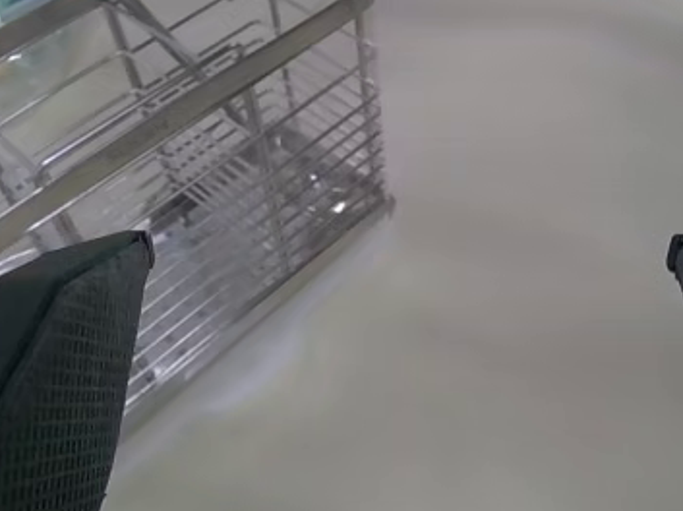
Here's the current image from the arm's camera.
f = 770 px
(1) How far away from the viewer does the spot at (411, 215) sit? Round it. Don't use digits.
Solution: thirty-seven centimetres
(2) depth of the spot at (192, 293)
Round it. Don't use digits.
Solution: thirty-three centimetres
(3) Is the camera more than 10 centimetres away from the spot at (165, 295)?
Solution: yes
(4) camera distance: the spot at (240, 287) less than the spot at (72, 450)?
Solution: no
